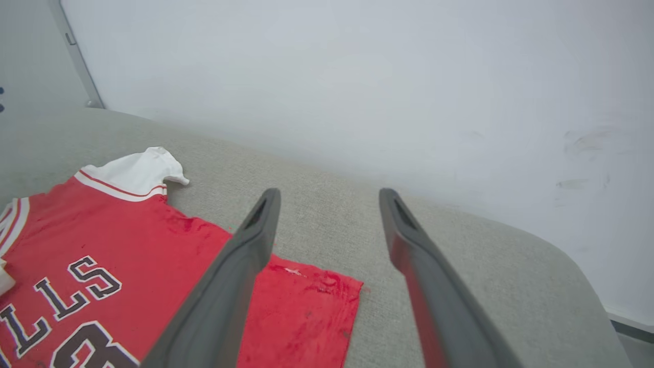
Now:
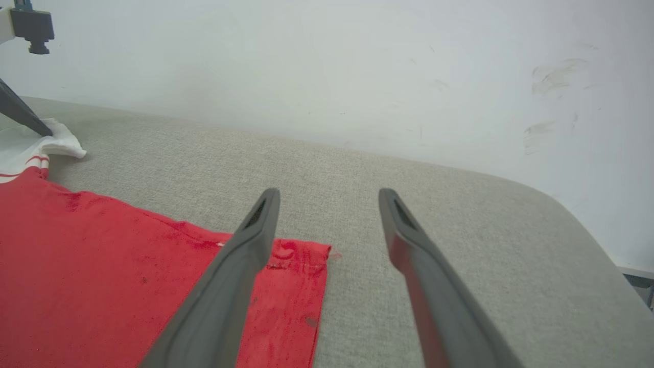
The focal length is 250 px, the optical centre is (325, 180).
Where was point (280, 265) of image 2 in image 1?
[326, 289]
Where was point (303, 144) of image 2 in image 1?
[347, 184]
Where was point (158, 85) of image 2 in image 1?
[229, 110]
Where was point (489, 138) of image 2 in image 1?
[519, 187]
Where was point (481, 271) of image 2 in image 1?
hidden
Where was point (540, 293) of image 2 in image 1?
[525, 342]
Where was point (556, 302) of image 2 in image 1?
[537, 351]
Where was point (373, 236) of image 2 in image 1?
[396, 276]
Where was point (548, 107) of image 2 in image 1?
[579, 166]
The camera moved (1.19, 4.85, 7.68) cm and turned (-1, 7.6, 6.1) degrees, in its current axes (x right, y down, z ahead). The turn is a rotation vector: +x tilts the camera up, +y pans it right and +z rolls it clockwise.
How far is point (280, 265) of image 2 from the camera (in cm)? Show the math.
Same point in image 1: (326, 289)
Lens distortion: small
Without the rotation = (326, 289) rotated by (1, -7.6, -6.1) degrees = (304, 285)
Disparity in x = 304 - 280 = 24 px
Pixels from centre = 304 - 325 = -21 px
Depth = (focal length * move right - pixels from centre * move ahead) / disparity = (250 * 1.19 - (-21) * 7.68) / 24 = (297.5 - (-161.28)) / 24 = 458.78 / 24 = 19.1 cm
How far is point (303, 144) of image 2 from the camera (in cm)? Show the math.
Same point in image 1: (347, 184)
Lens distortion: small
Without the rotation = (347, 184) rotated by (1, -7.6, -6.1) degrees = (314, 179)
Disparity in y = 179 - 144 = 35 px
Pixels from centre = 179 - 180 = -1 px
Depth = (focal length * move down - pixels from centre * move ahead) / disparity = (250 * 4.85 - (-1) * 7.68) / 35 = (1212.5 - (-7.68)) / 35 = 1220.18 / 35 = 34.9 cm
